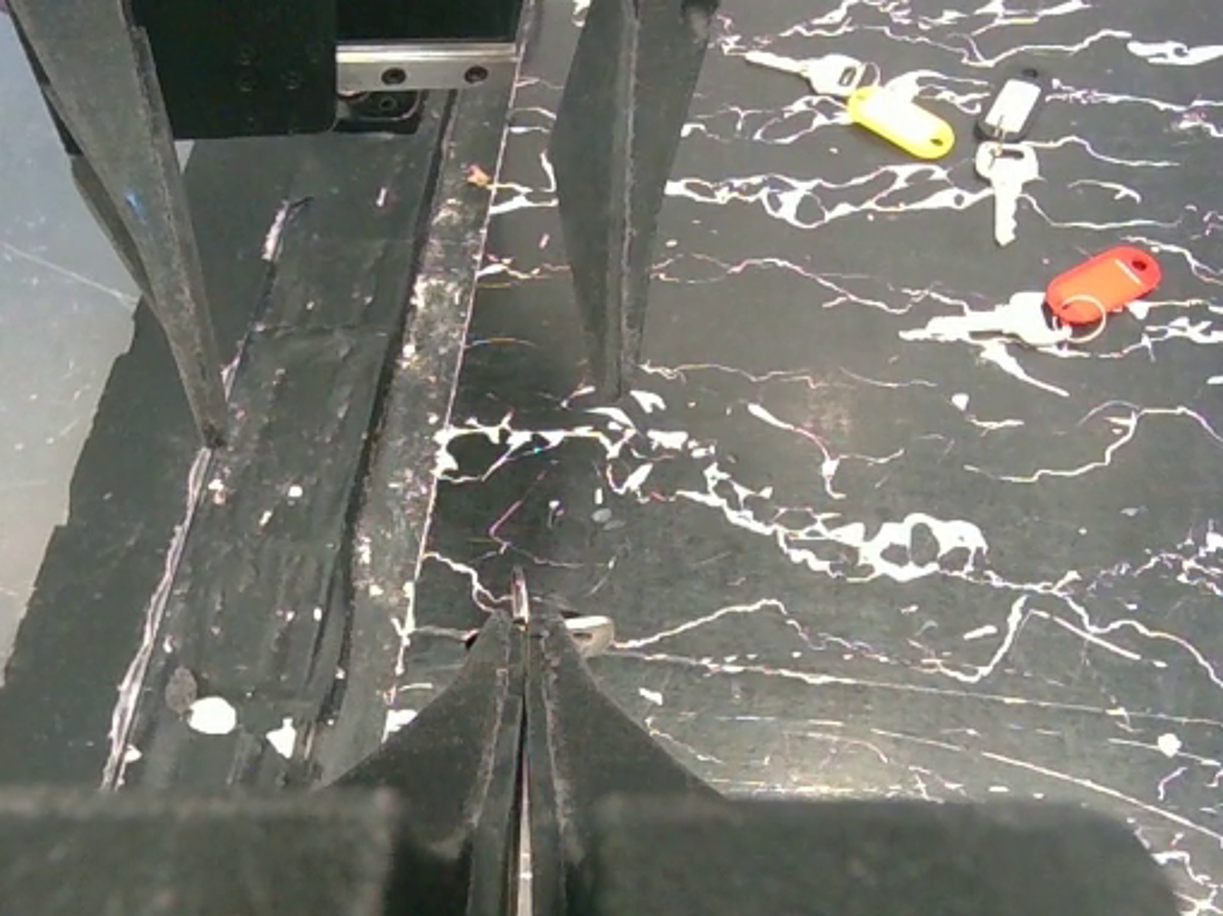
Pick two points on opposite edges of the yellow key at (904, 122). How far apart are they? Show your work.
Real size ≈ 4.9 cm
Endpoints: (854, 94), (950, 149)
Apparent size = √((950 − 854)² + (149 − 94)²) = 111 px
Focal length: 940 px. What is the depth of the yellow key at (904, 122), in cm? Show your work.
Distance from the camera = focal length × real size / apparent size = 940 × 4.9 / 111 = 41.5 cm
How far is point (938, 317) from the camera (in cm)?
37.1
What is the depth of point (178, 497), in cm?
37.5
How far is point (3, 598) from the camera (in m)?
0.366
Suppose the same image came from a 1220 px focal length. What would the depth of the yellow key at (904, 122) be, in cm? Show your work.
Distance from the camera = focal length × real size / apparent size = 1220 × 4.9 / 111 = 53.9 cm
